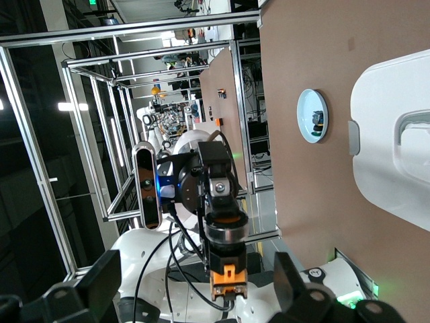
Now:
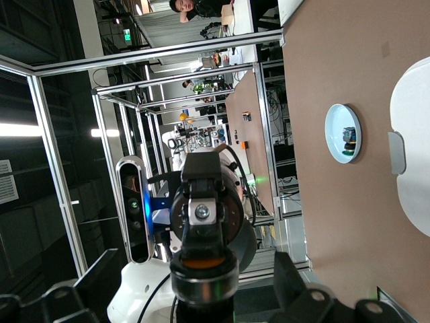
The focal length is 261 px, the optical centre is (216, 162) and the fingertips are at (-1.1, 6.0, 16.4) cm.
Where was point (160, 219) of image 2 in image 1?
[165, 193]
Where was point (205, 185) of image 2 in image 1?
[219, 168]
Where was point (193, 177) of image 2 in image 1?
[211, 162]
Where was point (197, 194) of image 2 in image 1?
[214, 175]
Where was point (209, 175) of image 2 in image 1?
[222, 161]
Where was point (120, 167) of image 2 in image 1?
[137, 152]
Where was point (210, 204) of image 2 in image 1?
[225, 182]
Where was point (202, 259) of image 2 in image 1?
[226, 217]
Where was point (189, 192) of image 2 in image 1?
[207, 173]
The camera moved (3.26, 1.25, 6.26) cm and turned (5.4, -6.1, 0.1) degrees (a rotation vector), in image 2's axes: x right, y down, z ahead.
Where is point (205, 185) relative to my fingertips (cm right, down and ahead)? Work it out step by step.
Same point in image 1: (219, 168)
Lens distortion: small
Without the rotation = (219, 168) rotated by (-5.4, 6.1, -0.1) degrees = (247, 193)
Disparity in x = 247 − 205 = 42 px
Pixels from centre = 247 − 216 = 31 px
Depth = (focal length × move right − pixels from centre × move ahead) ÷ disparity = (261 × 3.26 − 31 × 6.26) ÷ 42 = (850.86 − 194.06) ÷ 42 = 656.8 ÷ 42 = 15.6 cm
Right of the camera = (x − centre x) × depth ÷ focal length = (205 − 216) × 15.6 ÷ 261 = -0.7 cm
Down from the camera = (y − centre y) × depth ÷ focal length = (185 − 162) × 15.6 ÷ 261 = 1.4 cm
Offset = (right, down, depth) − fingertips = (-0.7, 1.4, 15.6) − (-1.1, 6.0, 16.4) = (0.4, -4.6, -0.8) cm
Would closing now pinch that exact spot? no
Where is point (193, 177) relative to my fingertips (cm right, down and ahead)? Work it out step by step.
Same point in image 1: (211, 162)
Lens distortion: small
Without the rotation = (211, 162) rotated by (-5.4, 6.1, -0.1) degrees = (239, 187)
Disparity in x = 239 − 193 = 46 px
Pixels from centre = 239 − 216 = 23 px
Depth = (focal length × move right − pixels from centre × move ahead) ÷ disparity = (261 × 3.26 − 23 × 6.26) ÷ 46 = (850.86 − 143.98) ÷ 46 = 706.88 ÷ 46 = 15.4 cm
Right of the camera = (x − centre x) × depth ÷ focal length = (193 − 216) × 15.4 ÷ 261 = -1.4 cm
Down from the camera = (y − centre y) × depth ÷ focal length = (177 − 162) × 15.4 ÷ 261 = 0.9 cm
Offset = (right, down, depth) − fingertips = (-1.4, 0.9, 15.4) − (-1.1, 6.0, 16.4) = (-0.3, -5.1, -1.0) cm
Would closing now pinch that exact spot? no
